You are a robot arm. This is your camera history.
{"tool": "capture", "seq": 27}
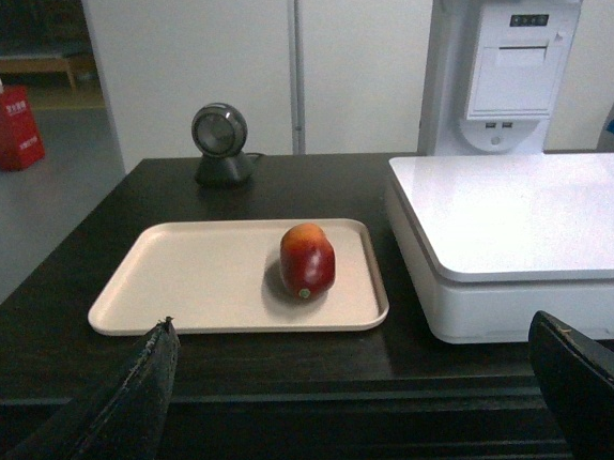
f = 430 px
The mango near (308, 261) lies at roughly 0.430 m from the camera.
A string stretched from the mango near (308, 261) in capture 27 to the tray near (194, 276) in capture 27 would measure 0.150 m.
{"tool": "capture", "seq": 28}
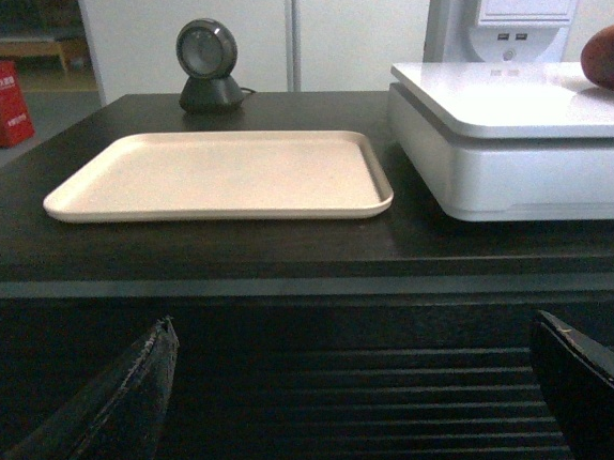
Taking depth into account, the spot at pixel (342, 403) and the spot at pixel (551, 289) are 0.190 m apart.
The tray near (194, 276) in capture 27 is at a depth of 0.499 m.
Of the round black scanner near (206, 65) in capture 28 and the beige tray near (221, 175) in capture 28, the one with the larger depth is the round black scanner.
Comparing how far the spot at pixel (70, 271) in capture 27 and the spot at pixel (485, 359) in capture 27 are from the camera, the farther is the spot at pixel (70, 271) in capture 27.
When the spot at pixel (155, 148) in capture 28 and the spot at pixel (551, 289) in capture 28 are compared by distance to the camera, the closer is the spot at pixel (551, 289) in capture 28.
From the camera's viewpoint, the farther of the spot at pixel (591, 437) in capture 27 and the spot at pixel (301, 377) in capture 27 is the spot at pixel (301, 377) in capture 27.
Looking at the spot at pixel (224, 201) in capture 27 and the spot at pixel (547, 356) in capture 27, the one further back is the spot at pixel (224, 201) in capture 27.
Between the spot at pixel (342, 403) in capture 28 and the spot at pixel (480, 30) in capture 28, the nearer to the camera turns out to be the spot at pixel (342, 403) in capture 28.
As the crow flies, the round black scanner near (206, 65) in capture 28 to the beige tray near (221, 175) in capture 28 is 0.301 m.
